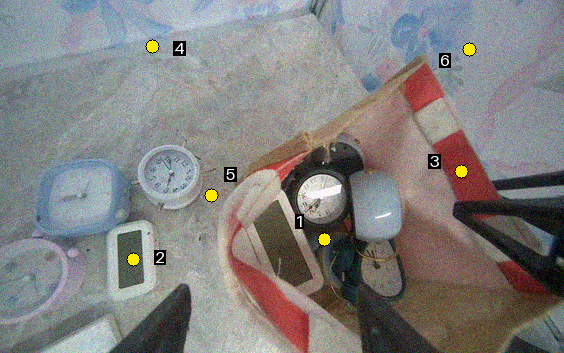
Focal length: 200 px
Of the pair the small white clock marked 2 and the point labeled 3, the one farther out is the small white clock marked 2.
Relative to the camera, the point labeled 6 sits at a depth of 15.3 inches.
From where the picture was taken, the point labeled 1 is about 12.3 inches away.
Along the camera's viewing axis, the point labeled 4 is 15.3 inches out.
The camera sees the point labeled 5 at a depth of 13.3 inches.
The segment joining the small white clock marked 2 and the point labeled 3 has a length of 15.9 inches.
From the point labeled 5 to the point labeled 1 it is 7.8 inches.
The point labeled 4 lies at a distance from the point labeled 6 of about 24.6 inches.
